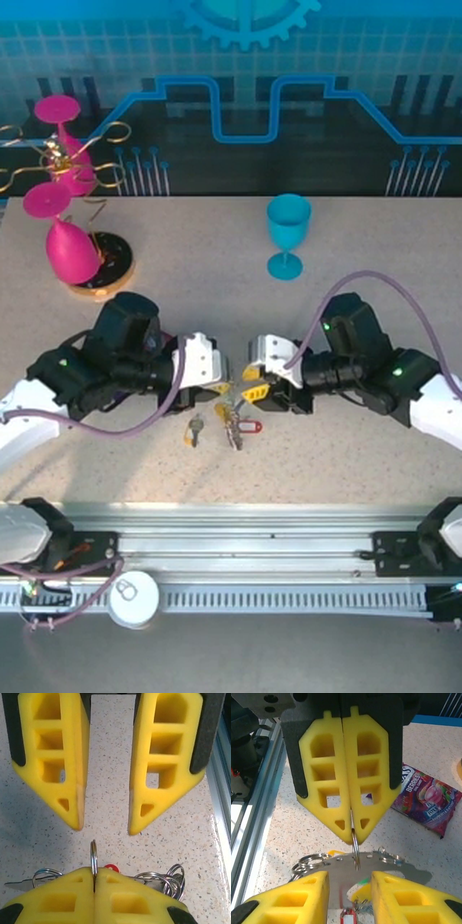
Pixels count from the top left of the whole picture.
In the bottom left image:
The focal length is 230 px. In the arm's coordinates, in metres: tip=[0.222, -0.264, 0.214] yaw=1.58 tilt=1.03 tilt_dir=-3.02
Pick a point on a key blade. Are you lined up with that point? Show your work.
Key blade: at (18, 885)
Going straight down, the gripper lands at: (127, 917)
Error right in the image ≈ -0.142 m
Error up in the image ≈ 0.038 m
Image right, in the arm's axes = (cos(yaw), sin(yaw)) = (cos(1.58), sin(1.58)) = (-0.009, 1.000)
Image up, in the arm's axes = (-sin(yaw), cos(yaw)) = (-1.000, -0.009)
Move = error right · image right + error up · image up = -0.142 · (-0.009, 1.000) + 0.038 · (-1.000, -0.009) = (-0.037, -0.142) m
New position = tip + move = (0.222, -0.264) + (-0.037, -0.142) = (0.185, -0.406) m
Distance to move = √((-0.037)² + (-0.142)²) = 0.147 m
Lined up (within 0.02 m)? 0.147 ≥ 0.02, so no
